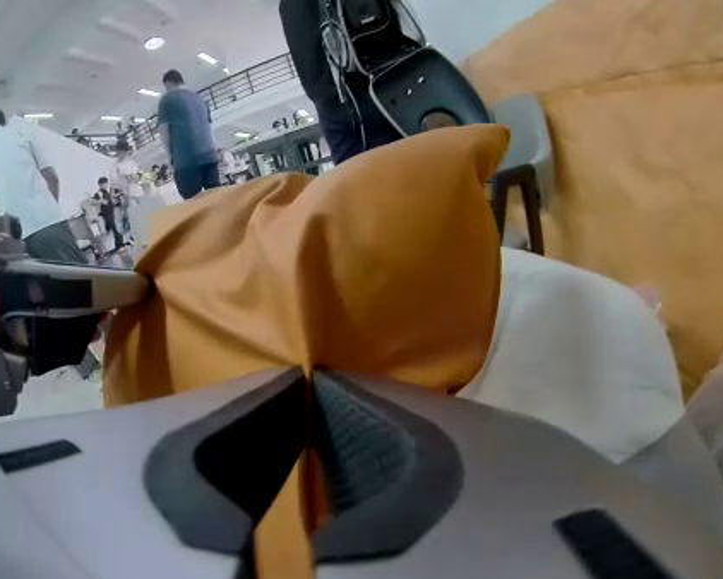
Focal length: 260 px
Quick sanity check: pixel (x=495, y=119) more than 20 inches out from the camera? Write 1 for yes and 0 for no. 1
i need the depth for pixel (x=477, y=65)
Use inches. approx. 29.9 inches
Does the gap between the lens and pixel (x=531, y=220) exceed 50 inches? Write 1 for yes and 0 for no. 0
